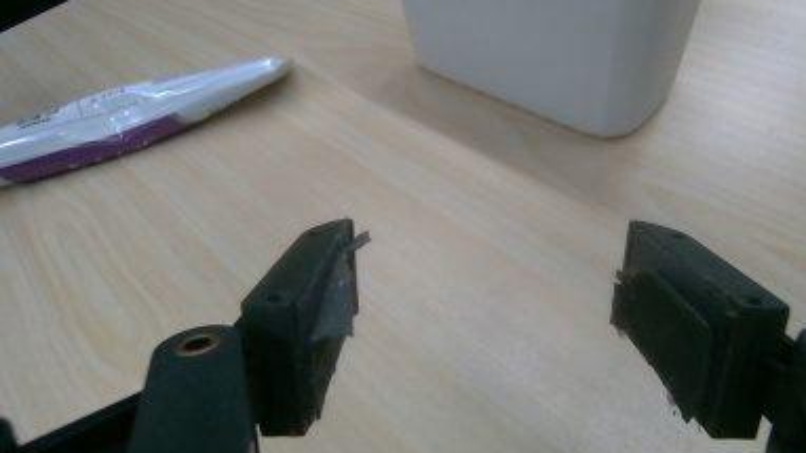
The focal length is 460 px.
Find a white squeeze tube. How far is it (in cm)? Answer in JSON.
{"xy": [106, 125], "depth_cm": 26.1}
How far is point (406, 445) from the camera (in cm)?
15.3
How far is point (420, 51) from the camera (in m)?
0.262
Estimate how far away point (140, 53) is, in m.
0.343
